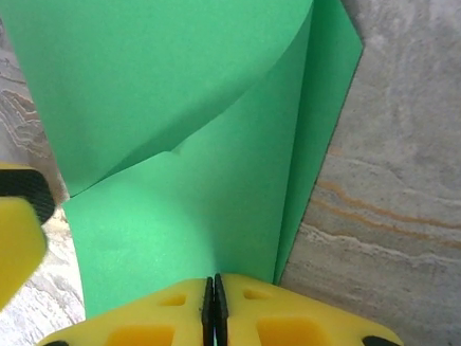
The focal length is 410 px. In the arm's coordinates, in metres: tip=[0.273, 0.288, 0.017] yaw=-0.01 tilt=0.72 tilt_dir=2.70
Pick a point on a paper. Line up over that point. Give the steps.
Paper: pixel (159, 12)
Spot straight below the gripper: (223, 289)
Gap right in the image ≈ -0.016 m
Gap up in the image ≈ 0.064 m
Image right, in the arm's axes = (cos(yaw), sin(yaw)) = (cos(-0.01), sin(-0.01)) = (1.000, -0.010)
Image up, in the arm's axes = (-sin(yaw), cos(yaw)) = (0.010, 1.000)
Move = gap right * image right + gap up * image up = -0.016 * (1.000, -0.010) + 0.064 * (0.010, 1.000) = (-0.015, 0.064) m
Target = tip + move = (0.273, 0.288) + (-0.015, 0.064) = (0.258, 0.352) m
Distance to move = sqrt((-0.015)^2 + 0.064^2) = 0.066 m
Lined up before the move (within 0.02 m)? 0.066 >= 0.02, so no
